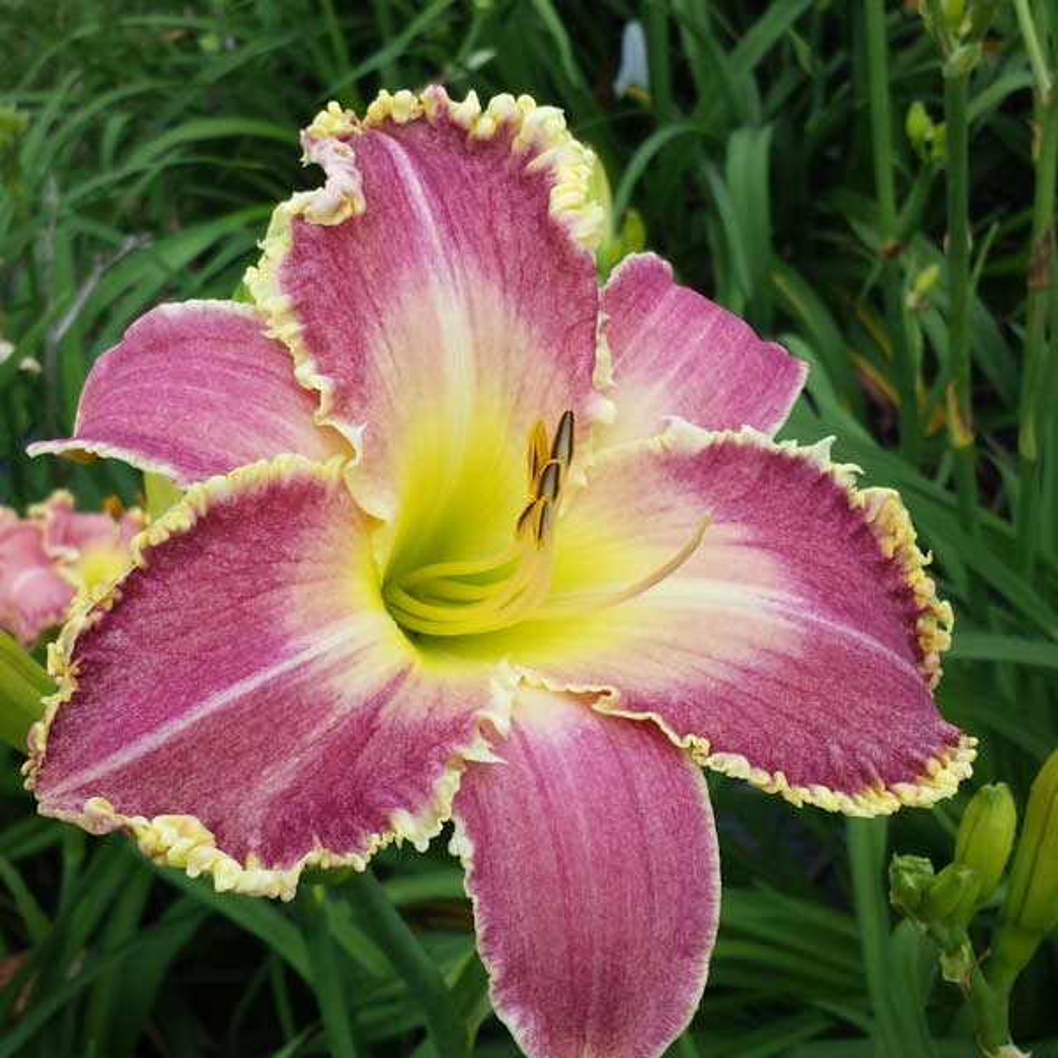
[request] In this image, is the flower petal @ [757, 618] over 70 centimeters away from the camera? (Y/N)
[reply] N.
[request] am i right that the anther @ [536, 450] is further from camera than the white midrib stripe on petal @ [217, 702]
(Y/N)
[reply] Y.
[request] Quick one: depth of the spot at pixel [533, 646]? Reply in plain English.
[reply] Maybe 34.3 centimeters.
